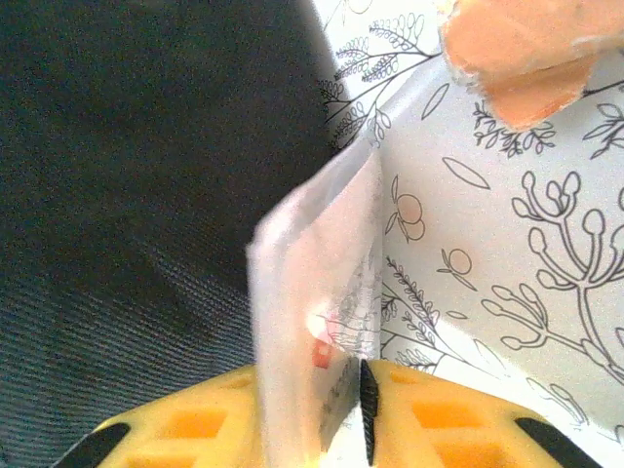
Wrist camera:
[INFO] deeper of the point at [309, 21] and the point at [560, 130]: The point at [309, 21]
[INFO] depth to the point at [541, 74]: 0.061m
[INFO] the point at [315, 145]-the point at [42, 280] closer to camera: The point at [42, 280]
[INFO] additional distance the point at [393, 227] beyond the point at [415, 388]: 0.041m
[INFO] dist the point at [315, 145] to the point at [541, 74]: 0.071m
